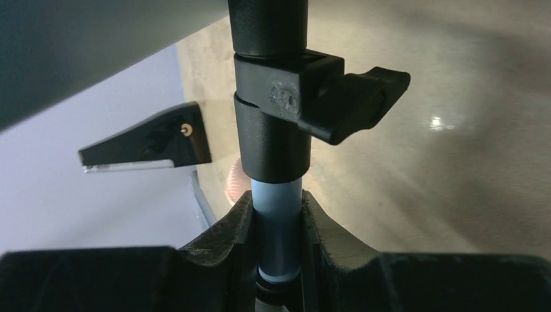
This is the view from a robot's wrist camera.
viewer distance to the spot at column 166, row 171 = 767 mm
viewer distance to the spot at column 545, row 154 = 90 mm
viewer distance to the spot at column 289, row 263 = 116 mm
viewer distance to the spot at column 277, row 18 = 76 mm
